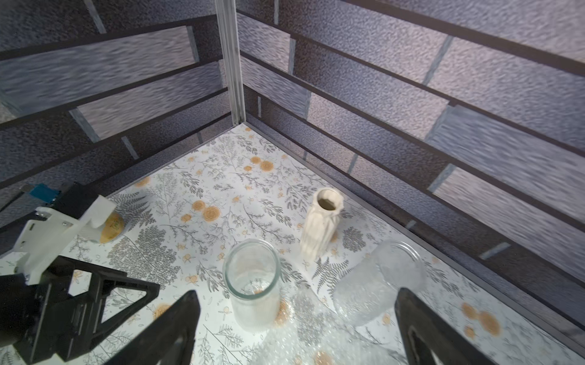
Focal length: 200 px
sideways and up-down TCP shift to the bubble wrap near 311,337 ... Right by 3 cm; down by 31 cm
finger-to-vase near 321,221 gap ... 25 cm
the bubble wrap along-axis offset from the jaw tips ... 15 cm
